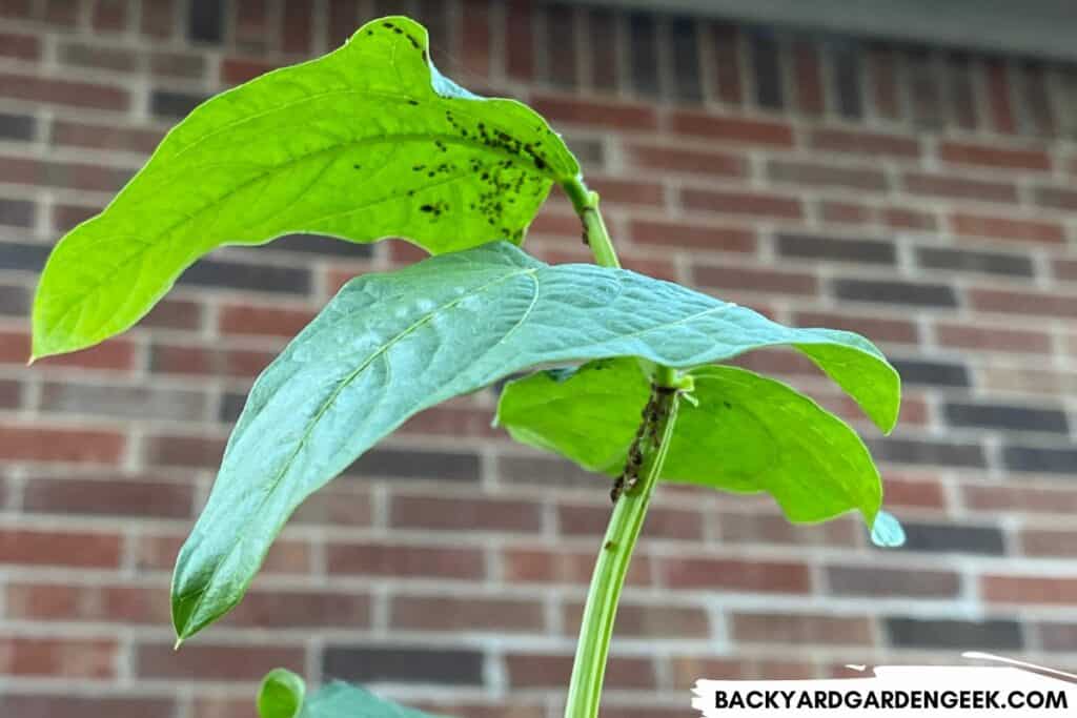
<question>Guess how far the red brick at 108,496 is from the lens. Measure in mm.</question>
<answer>2045</answer>
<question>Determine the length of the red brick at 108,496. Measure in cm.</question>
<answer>19.5</answer>
